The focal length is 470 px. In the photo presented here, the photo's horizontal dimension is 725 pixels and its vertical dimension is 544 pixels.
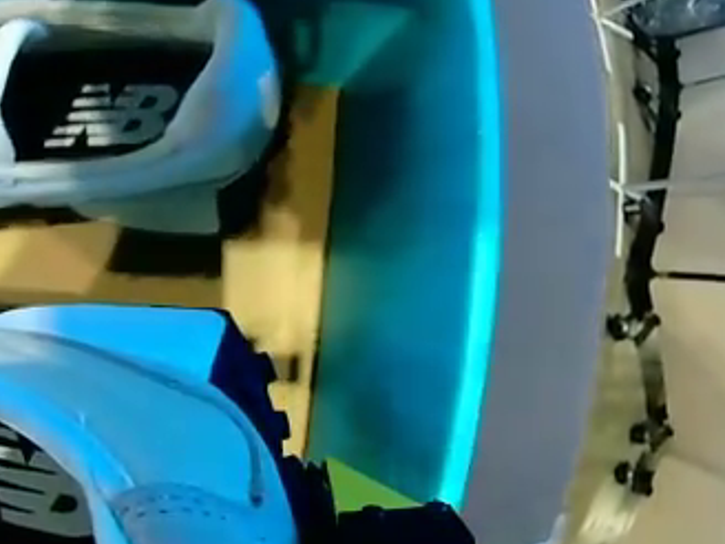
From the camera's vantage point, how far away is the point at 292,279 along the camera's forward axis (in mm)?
247

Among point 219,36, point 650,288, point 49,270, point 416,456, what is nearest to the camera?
point 219,36

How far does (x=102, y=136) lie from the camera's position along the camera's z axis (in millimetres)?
172

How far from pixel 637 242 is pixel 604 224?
1336mm

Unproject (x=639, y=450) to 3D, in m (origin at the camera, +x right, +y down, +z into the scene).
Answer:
(1.169, 0.702, 1.578)

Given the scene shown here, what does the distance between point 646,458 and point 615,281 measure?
2.612 feet

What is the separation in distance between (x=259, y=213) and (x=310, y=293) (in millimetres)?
50

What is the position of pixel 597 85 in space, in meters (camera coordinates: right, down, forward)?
(0.208, -0.158, 0.345)

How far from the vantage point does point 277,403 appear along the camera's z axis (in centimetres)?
24.5

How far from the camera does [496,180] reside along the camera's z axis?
13.0 centimetres

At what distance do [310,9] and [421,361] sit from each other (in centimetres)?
14.6

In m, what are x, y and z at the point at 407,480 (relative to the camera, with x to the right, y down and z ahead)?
(0.017, 0.070, 0.147)

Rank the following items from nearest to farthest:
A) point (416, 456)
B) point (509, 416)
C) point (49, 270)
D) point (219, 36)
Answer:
point (219, 36) → point (416, 456) → point (49, 270) → point (509, 416)

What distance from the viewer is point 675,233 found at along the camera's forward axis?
51.17 inches

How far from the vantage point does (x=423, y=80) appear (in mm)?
161

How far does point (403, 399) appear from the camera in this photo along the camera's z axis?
0.158 m

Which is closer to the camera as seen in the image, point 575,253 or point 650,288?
point 575,253

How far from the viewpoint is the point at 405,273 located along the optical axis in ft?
0.549

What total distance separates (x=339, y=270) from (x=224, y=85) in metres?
0.130

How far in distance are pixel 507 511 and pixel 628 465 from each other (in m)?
1.671

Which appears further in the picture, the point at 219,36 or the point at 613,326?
the point at 613,326

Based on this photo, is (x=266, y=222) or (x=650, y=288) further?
(x=650, y=288)

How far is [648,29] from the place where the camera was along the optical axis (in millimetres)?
1452
